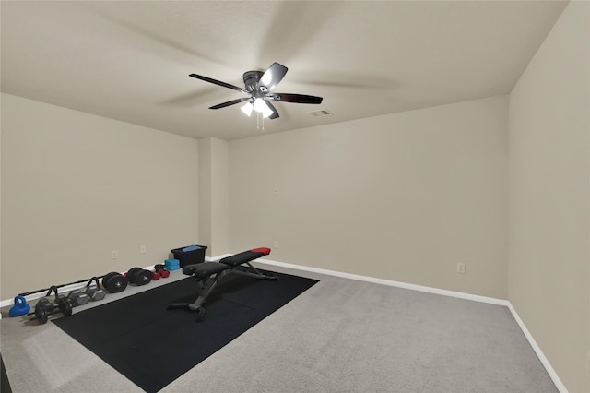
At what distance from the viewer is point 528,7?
5.16 ft

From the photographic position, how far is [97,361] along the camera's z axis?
197 centimetres

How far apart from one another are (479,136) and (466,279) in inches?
67.2

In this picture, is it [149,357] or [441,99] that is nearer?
[149,357]

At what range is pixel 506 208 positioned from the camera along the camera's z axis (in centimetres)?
294

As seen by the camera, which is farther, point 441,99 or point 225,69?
point 441,99

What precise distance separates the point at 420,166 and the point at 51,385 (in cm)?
403

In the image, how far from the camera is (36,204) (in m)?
3.17

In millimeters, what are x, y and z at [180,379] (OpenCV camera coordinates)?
(-786, 1253, 1785)

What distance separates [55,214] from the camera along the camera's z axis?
333 cm

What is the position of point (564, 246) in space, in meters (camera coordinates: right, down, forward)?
(1.69, 0.32, 1.64)

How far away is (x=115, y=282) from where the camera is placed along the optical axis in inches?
130

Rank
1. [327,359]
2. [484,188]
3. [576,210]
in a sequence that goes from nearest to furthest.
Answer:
[576,210]
[327,359]
[484,188]

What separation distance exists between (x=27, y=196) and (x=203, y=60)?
2.82 m

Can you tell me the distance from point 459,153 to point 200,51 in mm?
3045

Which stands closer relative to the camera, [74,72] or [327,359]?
[327,359]

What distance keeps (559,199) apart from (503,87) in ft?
5.22

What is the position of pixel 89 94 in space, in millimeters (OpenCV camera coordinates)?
(-2275, -1130, 2893)

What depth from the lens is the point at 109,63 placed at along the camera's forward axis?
222cm

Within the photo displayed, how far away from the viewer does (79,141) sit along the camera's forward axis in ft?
11.6

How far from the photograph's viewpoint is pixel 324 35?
1.84m

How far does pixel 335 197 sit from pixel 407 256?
1323 mm

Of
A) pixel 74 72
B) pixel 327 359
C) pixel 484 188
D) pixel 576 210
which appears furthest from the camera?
pixel 484 188
